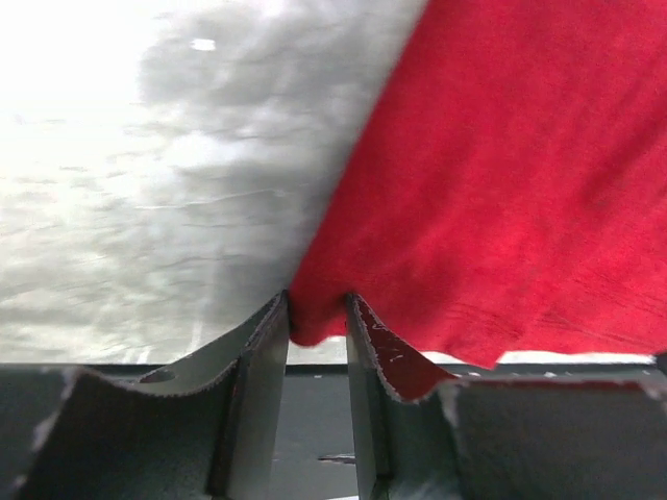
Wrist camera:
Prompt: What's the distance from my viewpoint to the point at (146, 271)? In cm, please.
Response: About 13.0cm.

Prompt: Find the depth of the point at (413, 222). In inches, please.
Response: About 5.3in.

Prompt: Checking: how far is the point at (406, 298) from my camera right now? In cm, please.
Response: About 15.8cm.

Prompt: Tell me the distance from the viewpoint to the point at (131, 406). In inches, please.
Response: About 1.7in.

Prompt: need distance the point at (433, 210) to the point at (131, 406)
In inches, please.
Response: About 4.3in.

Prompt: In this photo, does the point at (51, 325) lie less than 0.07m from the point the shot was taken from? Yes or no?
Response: No.

